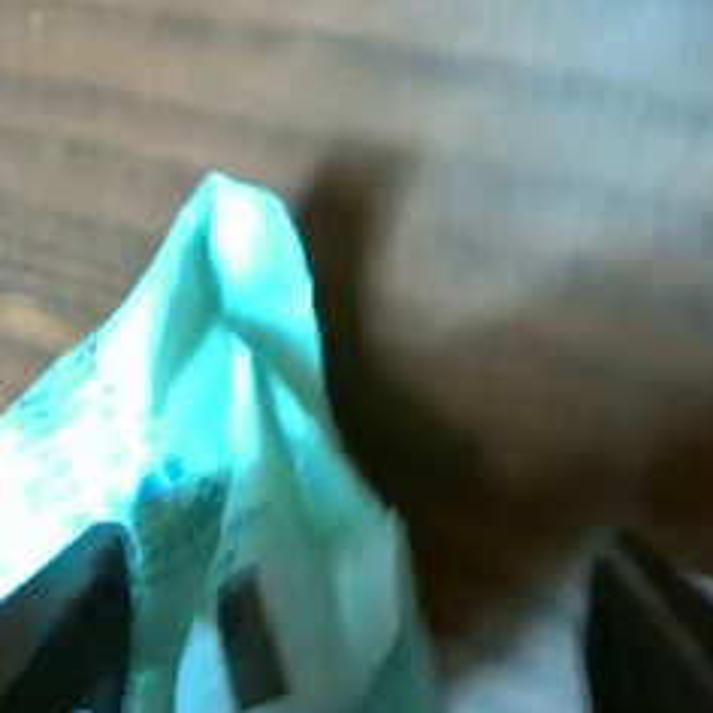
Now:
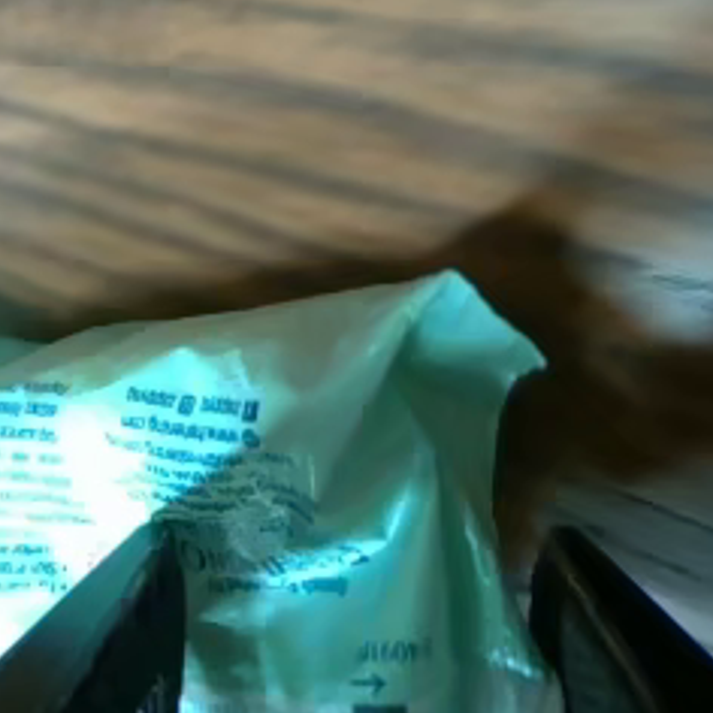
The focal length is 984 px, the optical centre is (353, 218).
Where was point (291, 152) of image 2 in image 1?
hidden
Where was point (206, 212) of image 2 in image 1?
hidden
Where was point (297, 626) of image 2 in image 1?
out of view
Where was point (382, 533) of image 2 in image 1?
out of view
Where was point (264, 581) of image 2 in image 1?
out of view
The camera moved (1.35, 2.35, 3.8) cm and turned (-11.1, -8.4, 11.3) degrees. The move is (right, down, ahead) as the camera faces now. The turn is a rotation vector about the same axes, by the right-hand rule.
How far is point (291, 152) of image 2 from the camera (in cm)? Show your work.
Match in image 1: hidden, so can't triangulate
Estimated depth ≈ 10.0 cm
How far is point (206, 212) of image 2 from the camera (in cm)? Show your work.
Match in image 1: hidden, so can't triangulate
Estimated depth ≈ 11.2 cm
